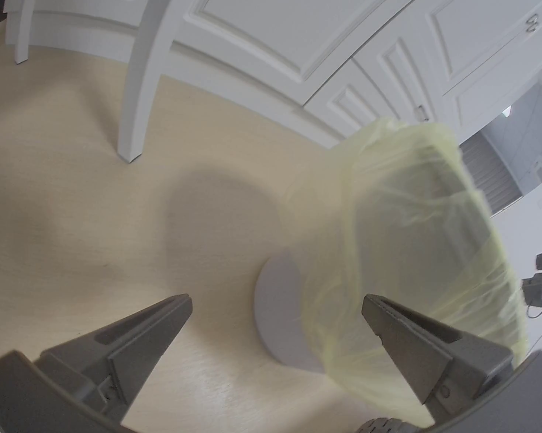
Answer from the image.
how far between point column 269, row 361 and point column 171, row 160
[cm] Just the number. 30.2
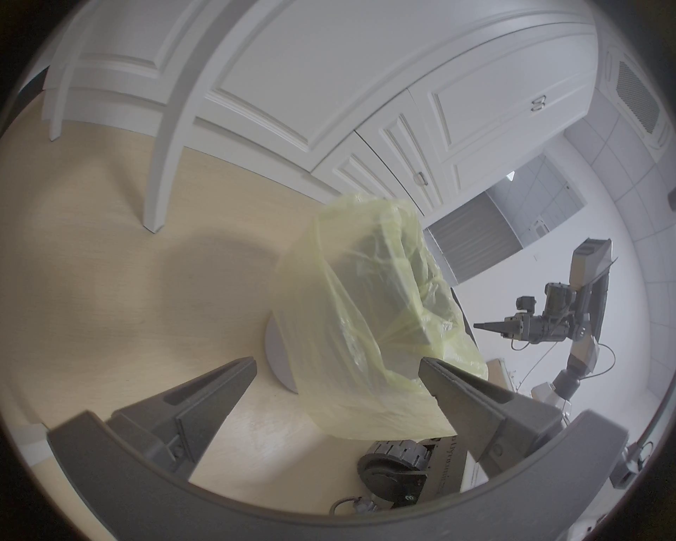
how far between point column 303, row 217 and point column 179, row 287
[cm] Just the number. 39.3
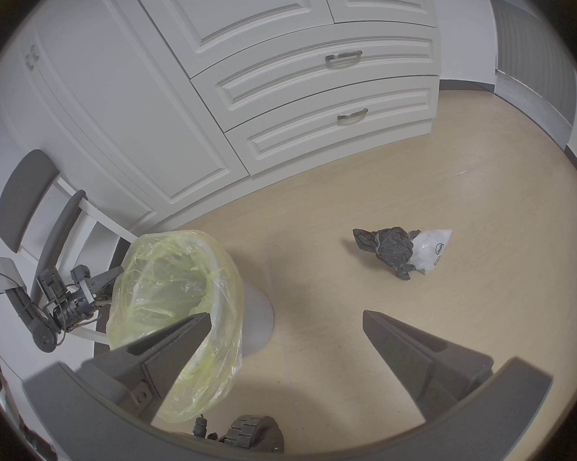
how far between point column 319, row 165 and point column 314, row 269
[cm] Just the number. 40.5
